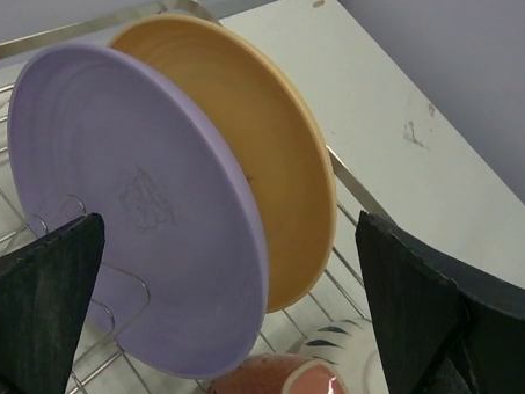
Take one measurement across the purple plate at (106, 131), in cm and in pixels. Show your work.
Physical size: about 18.1 cm
Edges: (37, 55), (249, 350)
Size in pixels = sqrt((249 - 37)^2 + (350 - 55)^2) = 363 px
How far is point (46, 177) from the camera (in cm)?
28.9
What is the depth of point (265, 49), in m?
0.554
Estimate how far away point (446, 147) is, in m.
0.617
